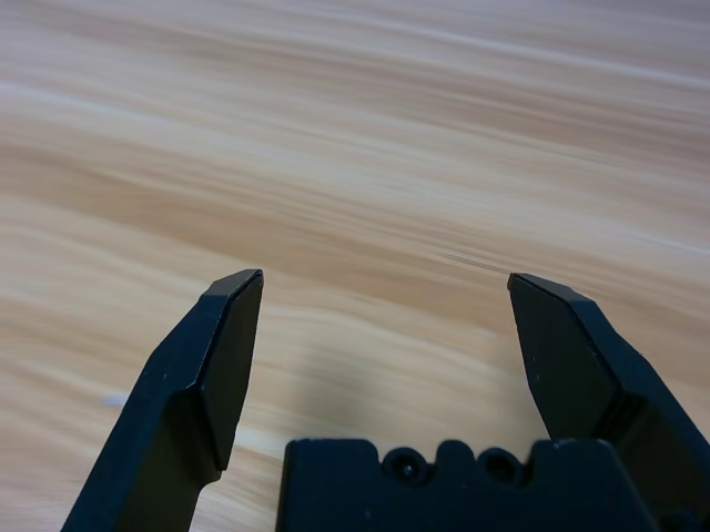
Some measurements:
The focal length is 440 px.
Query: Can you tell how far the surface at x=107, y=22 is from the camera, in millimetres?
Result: 392 millimeters
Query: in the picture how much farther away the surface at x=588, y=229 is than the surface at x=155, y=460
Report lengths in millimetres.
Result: 155 millimeters
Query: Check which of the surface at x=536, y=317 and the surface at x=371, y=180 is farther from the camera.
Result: the surface at x=371, y=180
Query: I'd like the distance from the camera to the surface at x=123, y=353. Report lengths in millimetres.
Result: 179 millimeters
